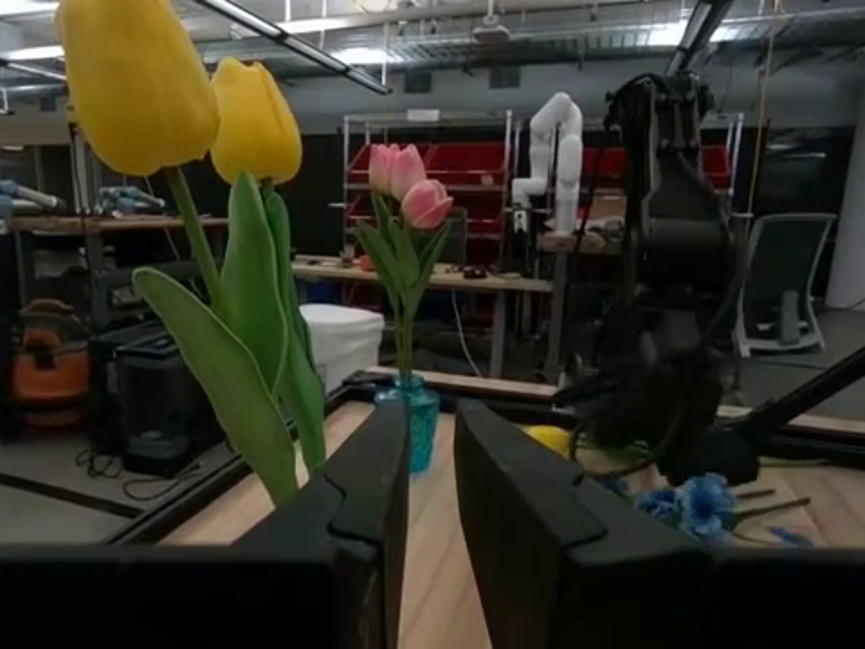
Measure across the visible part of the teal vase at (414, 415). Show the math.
Actual size ≈ 8.7 cm
Edge pixels: (395, 377), (431, 448)
Size in pixels = √((431 - 395)² + (448 - 377)²) = 80 px
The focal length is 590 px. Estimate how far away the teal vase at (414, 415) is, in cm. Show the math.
Depth = focal length · actual size / size in pixels = 590 · 8.7 / 80 = 64.2 cm
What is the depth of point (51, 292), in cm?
325.3
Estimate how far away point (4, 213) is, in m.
3.32
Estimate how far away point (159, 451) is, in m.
2.35
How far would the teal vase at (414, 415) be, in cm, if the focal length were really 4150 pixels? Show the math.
Depth = focal length · actual size / size in pixels = 4150 · 8.7 / 80 = 451.3 cm
